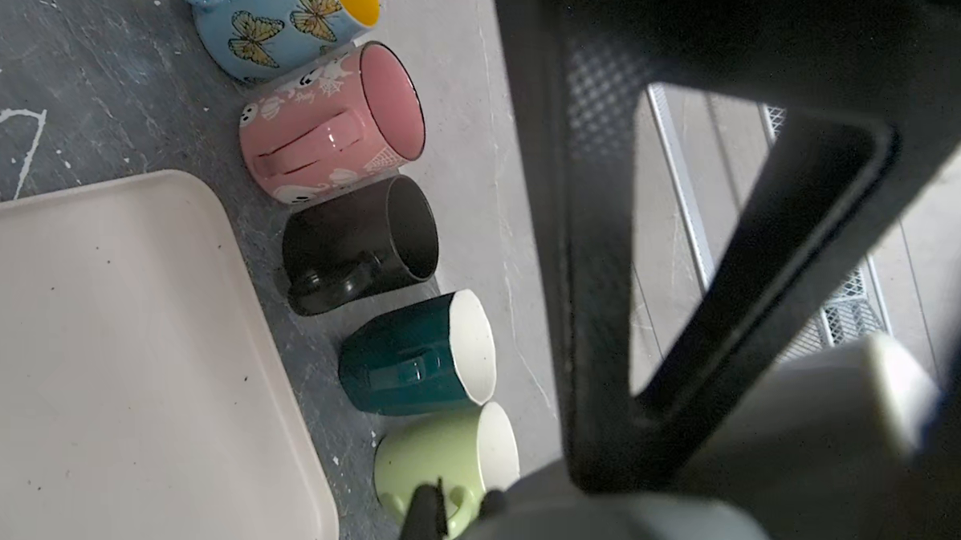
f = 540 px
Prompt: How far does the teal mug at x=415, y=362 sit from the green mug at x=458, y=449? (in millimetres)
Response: Estimated: 77 millimetres.

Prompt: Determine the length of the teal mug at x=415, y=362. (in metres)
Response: It measures roughly 0.128 metres.

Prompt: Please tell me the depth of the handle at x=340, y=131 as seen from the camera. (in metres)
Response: Approximately 0.362 metres.

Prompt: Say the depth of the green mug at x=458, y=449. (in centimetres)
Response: The depth is 41.3 centimetres.

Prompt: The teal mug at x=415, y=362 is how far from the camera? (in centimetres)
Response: That's 39.4 centimetres.

